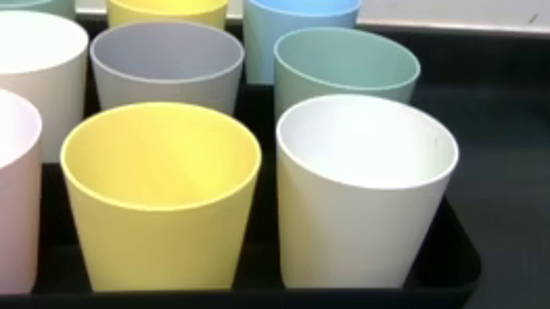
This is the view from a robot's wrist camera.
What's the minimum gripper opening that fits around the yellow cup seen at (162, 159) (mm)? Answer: 67 mm
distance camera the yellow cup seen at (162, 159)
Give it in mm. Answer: 306 mm
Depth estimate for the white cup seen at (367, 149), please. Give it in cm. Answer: 32.3 cm
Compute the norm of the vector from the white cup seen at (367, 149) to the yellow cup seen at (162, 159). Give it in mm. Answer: 97 mm
